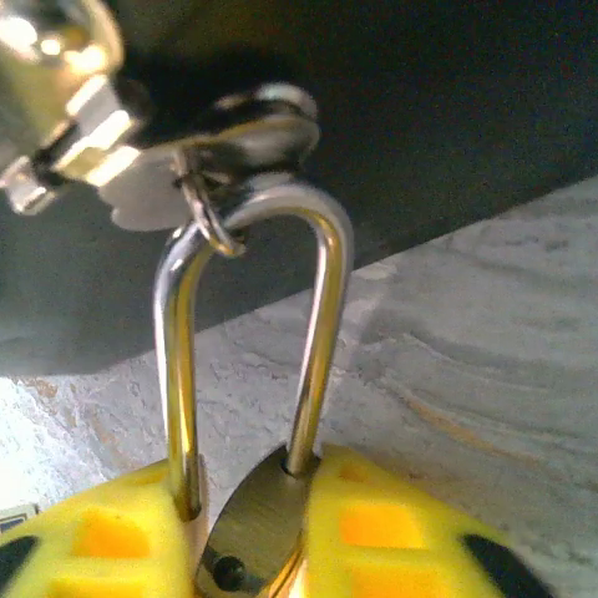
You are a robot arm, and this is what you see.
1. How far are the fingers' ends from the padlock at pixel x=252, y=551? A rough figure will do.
~2 cm
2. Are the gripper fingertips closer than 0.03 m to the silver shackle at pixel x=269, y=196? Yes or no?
no
